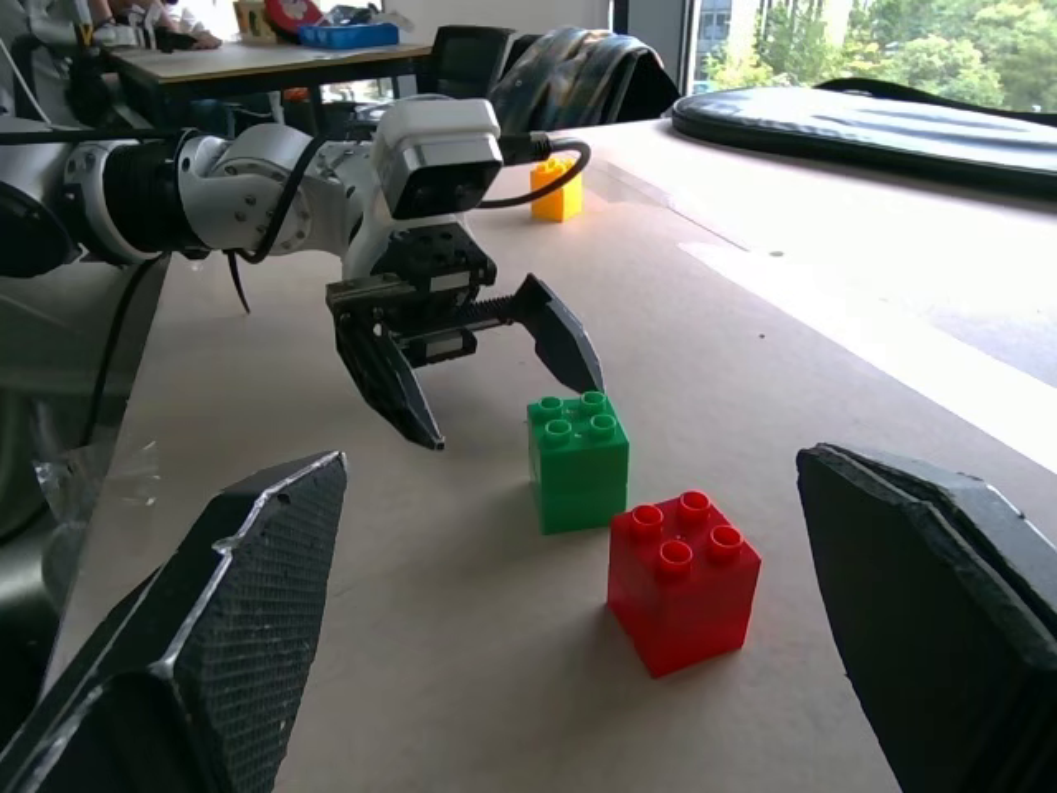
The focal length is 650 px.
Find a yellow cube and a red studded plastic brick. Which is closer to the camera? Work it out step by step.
Yellow cube: at (564, 205), depth ≈ 50.6 cm
Red studded plastic brick: at (684, 569), depth ≈ 16.7 cm
Comparison: 16.7 < 50.6
Answer: red studded plastic brick
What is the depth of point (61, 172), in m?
0.328
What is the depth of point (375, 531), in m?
0.239
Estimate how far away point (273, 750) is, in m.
0.072
